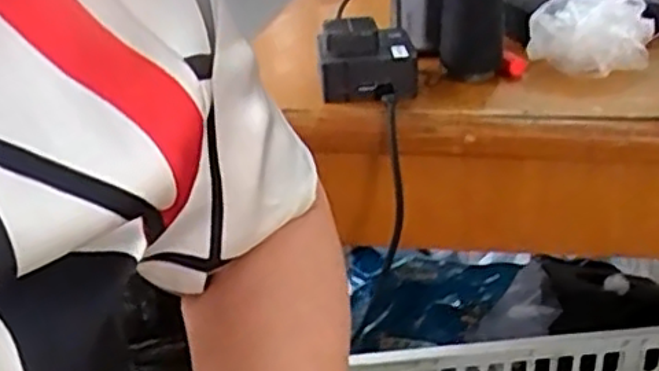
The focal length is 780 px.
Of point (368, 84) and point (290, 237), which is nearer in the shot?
point (290, 237)

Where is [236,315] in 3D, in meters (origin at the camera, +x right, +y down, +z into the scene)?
(-0.039, 0.055, 0.331)

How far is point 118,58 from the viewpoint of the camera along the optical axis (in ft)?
0.765

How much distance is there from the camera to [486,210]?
1.873 ft

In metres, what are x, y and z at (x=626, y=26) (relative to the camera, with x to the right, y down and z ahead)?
(0.232, -0.124, 0.597)

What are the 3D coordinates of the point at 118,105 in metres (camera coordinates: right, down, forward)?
(-0.059, -0.023, 0.224)

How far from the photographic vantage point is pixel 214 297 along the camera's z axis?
0.345 meters

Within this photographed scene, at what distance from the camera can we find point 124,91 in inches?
9.03

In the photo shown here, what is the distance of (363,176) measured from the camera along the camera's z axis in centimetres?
58.8

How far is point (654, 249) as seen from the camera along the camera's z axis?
1.860ft

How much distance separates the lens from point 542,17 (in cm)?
61.4

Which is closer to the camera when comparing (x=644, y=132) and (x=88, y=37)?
(x=88, y=37)

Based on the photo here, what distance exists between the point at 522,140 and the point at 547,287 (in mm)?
410

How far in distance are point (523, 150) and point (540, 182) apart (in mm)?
29

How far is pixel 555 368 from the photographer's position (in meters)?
0.813

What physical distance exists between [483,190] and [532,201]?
37 millimetres

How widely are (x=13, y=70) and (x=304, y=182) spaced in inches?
7.09

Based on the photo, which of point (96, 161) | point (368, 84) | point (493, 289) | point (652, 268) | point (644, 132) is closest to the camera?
point (96, 161)

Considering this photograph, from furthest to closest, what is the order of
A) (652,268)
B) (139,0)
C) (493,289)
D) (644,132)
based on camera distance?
(652,268), (493,289), (644,132), (139,0)

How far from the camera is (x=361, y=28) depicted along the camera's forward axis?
23.16 inches

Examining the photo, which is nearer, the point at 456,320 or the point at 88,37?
the point at 88,37

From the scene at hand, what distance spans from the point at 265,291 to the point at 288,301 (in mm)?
11

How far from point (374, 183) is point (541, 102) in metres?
0.137
